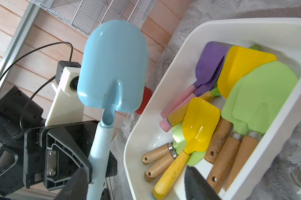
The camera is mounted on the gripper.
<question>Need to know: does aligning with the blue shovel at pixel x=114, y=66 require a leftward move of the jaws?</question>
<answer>Yes</answer>
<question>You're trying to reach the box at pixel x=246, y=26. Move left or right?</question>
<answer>Relative to my fingers, the box at pixel x=246, y=26 is on my right.</answer>
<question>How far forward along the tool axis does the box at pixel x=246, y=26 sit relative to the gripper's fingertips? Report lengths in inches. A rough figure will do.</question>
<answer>Only counting the approach direction, the box at pixel x=246, y=26 is forward of the fingertip plane by 9 inches.</answer>
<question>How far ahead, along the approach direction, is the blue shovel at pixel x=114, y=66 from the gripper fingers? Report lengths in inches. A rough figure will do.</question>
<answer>Counting only the direction the gripper points, the blue shovel at pixel x=114, y=66 is ahead of the jaw tips by 3 inches.</answer>
